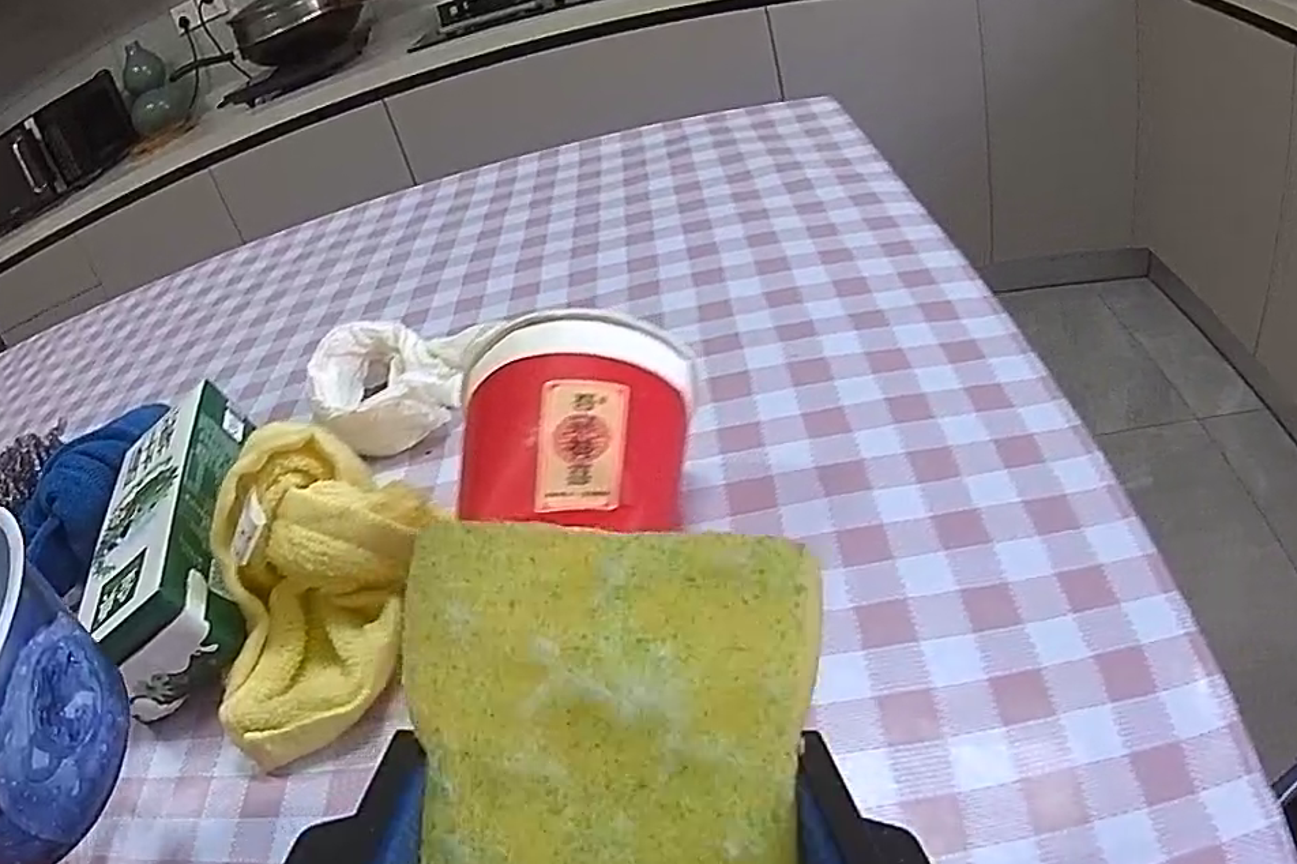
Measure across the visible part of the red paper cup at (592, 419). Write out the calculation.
Physical size ≈ 6.1 cm
Opposite edges: (465, 410), (687, 426)
Size in pixels = √((687 - 465)² + (426 - 410)²) = 223 px
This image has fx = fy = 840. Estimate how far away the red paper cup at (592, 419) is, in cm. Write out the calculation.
Distance = focal length × physical size / size in pixels = 840 × 6.1 / 223 = 23.0 cm
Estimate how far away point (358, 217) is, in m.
0.56
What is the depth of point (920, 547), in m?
0.22
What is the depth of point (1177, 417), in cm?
136.5
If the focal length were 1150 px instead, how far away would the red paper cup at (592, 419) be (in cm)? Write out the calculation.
Distance = focal length × physical size / size in pixels = 1150 × 6.1 / 223 = 31.5 cm
